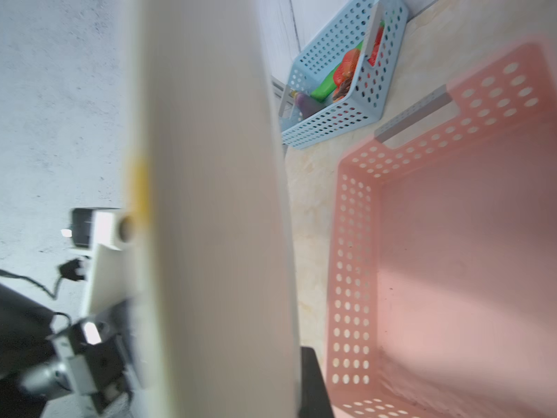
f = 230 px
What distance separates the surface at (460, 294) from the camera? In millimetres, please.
Approximately 207 millimetres.

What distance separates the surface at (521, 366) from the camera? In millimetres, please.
Approximately 166 millimetres.

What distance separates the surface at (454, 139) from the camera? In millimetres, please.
Approximately 235 millimetres.

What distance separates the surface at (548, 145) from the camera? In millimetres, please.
Approximately 185 millimetres.

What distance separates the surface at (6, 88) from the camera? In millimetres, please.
Approximately 544 millimetres.

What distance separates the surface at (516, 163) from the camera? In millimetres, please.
Approximately 198 millimetres.

